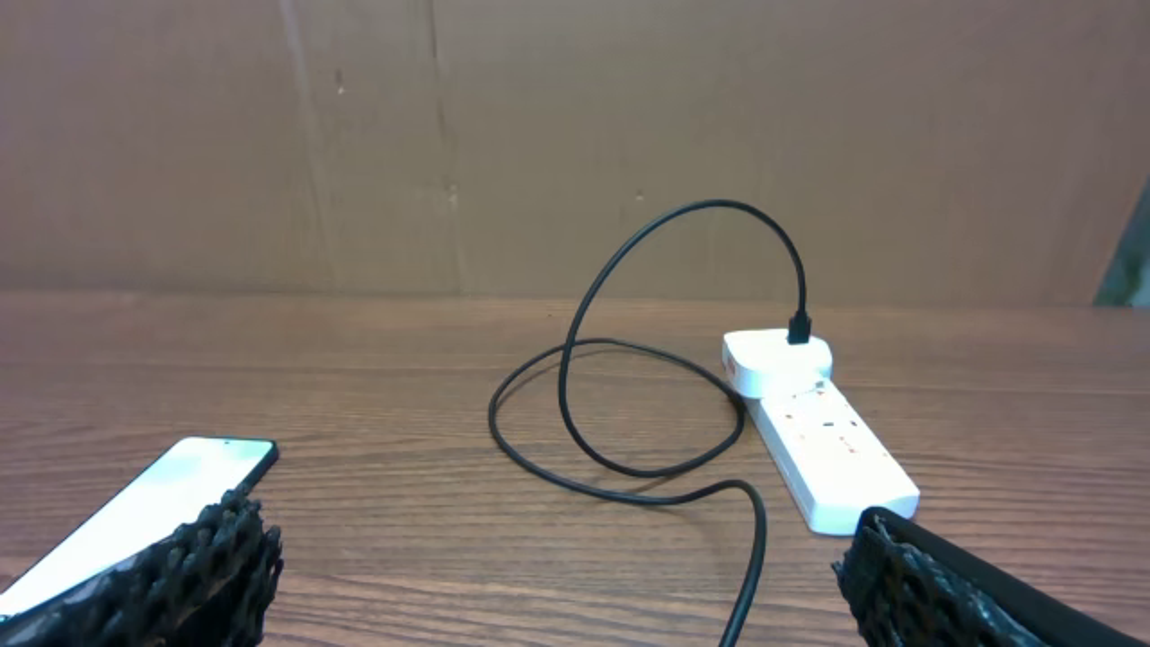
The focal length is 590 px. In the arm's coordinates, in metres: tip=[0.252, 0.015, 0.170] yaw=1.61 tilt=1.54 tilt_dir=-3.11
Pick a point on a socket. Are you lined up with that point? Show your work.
Socket: pixel (820, 430)
Spot straight below the gripper: below the picture
Error right in the picture ≈ 0.157 m
Error up in the picture ≈ 0.233 m
Picture right, in the arm's axes = (cos(yaw), sin(yaw)) = (cos(1.61), sin(1.61)) = (-0.039, 0.999)
Picture up, in the arm's axes = (-sin(yaw), cos(yaw)) = (-0.999, -0.039)
Move = error right × picture right + error up × picture up = 0.157 × (-0.039, 0.999) + 0.233 × (-0.999, -0.039) = (-0.239, 0.148) m
Target = tip + move = (0.252, 0.015) + (-0.239, 0.148) = (0.013, 0.163) m
Length of the move = √((-0.239)² + 0.148²) = 0.281 m
Lined up (within 0.02 m)? 0.281 ≥ 0.02, so no
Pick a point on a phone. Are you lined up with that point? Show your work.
Phone: pixel (162, 496)
Spot straight below the gripper: below the picture
Error right in the picture ≈ -0.253 m
Error up in the picture ≈ 0.198 m
Picture right, in the arm's axes = (cos(yaw), sin(yaw)) = (cos(1.61), sin(1.61)) = (-0.039, 0.999)
Picture up, in the arm's axes = (-sin(yaw), cos(yaw)) = (-0.999, -0.039)
Move = error right × picture right + error up × picture up = -0.253 × (-0.039, 0.999) + 0.198 × (-0.999, -0.039) = (-0.188, -0.260) m
Target = tip + move = (0.252, 0.015) + (-0.188, -0.260) = (0.064, -0.245) m
Length of the move = √((-0.188)² + (-0.260)²) = 0.321 m
Lined up (within 0.02 m)? 0.321 ≥ 0.02, so no
